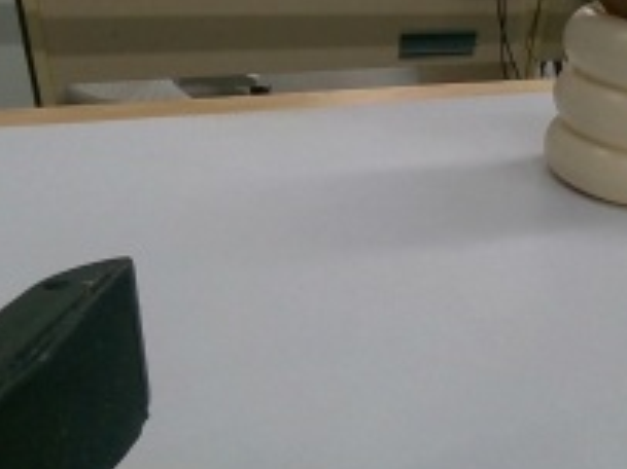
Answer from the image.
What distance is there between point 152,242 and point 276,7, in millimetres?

1289 mm

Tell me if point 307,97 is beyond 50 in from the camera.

Nope

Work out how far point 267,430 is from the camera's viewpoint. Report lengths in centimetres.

21.8 cm

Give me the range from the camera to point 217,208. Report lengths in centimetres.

35.0 cm

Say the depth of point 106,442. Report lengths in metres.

0.083 m

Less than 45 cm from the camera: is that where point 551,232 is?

Yep

